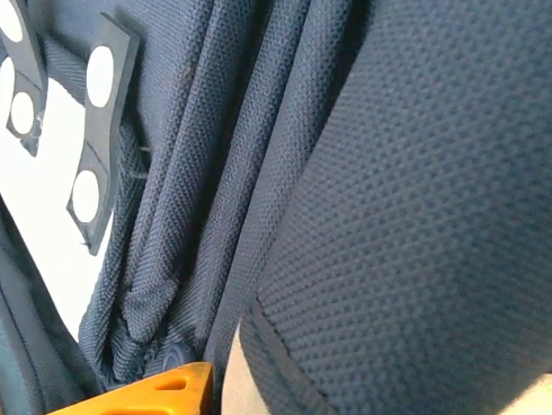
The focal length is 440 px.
Q1. Find the depth of the point at (263,314).
A1. 6.2 cm

Q2. What's the camera depth reading for the point at (23,88)?
A2. 18.1 cm

Q3. What is the depth value of the point at (163,79)?
A3. 10.9 cm

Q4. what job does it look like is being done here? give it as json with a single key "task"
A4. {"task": "unclear, possibly handling a piece of clothing or fabric"}

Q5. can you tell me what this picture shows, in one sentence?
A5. a close-up of folded navy blue textured fabric, with dark strips with white dots on the left and an orange piece poking in at the bottom.

Q6. Estimate how far from the lens the spot at (429,179) is.
A6. 5.1 cm

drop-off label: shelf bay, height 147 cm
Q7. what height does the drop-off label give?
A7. 147 cm

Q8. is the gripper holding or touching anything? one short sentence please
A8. it doesn't clearly hold anything, though the orange part at the bottom is right up by the navy fabric.

